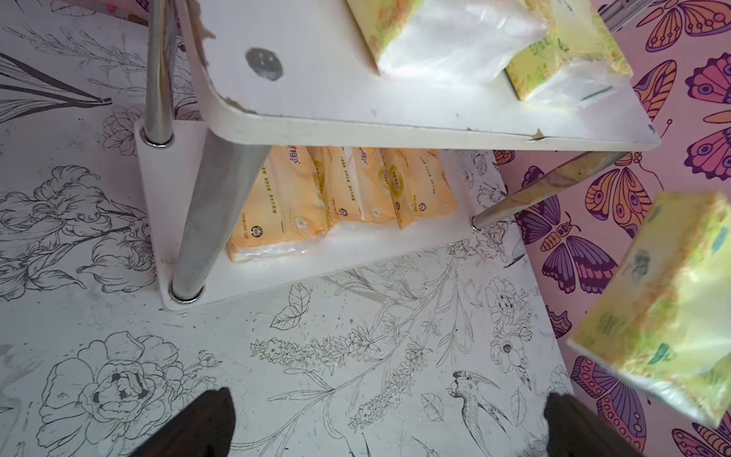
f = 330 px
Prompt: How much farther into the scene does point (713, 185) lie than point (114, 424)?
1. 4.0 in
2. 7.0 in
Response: 2

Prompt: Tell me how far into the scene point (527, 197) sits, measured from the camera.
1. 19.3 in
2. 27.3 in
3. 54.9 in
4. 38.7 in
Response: 1

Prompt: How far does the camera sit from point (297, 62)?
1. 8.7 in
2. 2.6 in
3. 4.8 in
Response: 3

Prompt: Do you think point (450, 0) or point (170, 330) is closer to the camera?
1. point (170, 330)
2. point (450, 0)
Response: 2

